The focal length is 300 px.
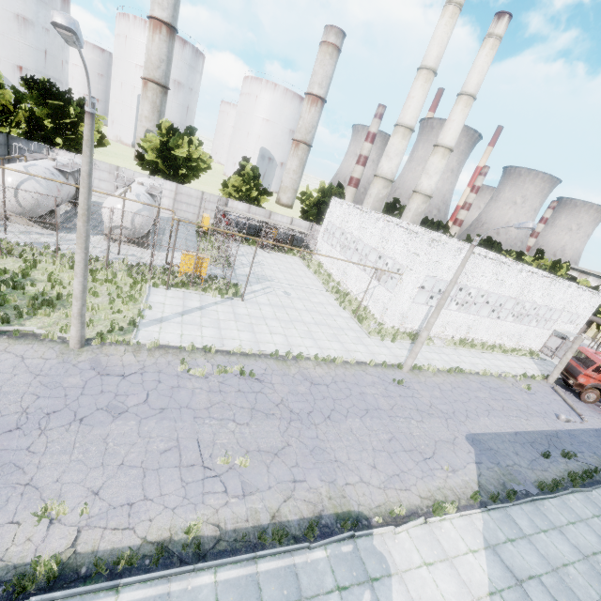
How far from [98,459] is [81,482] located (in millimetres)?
683

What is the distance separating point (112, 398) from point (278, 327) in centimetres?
1021

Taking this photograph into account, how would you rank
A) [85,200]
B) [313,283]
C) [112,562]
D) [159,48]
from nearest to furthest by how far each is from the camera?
[112,562], [85,200], [313,283], [159,48]

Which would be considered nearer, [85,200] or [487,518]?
[85,200]

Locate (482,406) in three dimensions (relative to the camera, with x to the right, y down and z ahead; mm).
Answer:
(11121, 6465, 18391)

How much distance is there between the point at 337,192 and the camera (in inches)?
1686

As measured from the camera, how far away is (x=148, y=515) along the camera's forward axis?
7.71 m

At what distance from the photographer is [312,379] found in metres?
15.2

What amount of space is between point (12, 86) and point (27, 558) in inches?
1633

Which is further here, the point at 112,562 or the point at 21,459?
the point at 21,459

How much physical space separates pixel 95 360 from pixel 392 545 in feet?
39.9

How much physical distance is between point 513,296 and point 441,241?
11.4 metres

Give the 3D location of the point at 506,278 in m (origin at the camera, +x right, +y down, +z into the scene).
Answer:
(18.18, -1.95, 26.50)

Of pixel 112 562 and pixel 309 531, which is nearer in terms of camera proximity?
pixel 112 562

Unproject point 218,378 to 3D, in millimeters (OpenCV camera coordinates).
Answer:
(-3576, 3413, 13078)

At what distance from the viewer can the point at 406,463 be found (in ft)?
39.9

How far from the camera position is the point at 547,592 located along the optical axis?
9188 millimetres

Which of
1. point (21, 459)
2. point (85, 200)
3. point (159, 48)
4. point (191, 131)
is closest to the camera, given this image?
point (21, 459)

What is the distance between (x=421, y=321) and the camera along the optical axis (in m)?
25.7

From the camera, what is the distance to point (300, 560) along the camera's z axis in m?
7.88

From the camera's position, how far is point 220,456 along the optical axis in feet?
32.1

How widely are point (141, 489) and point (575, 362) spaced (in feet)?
104

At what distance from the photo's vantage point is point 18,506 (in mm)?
7023
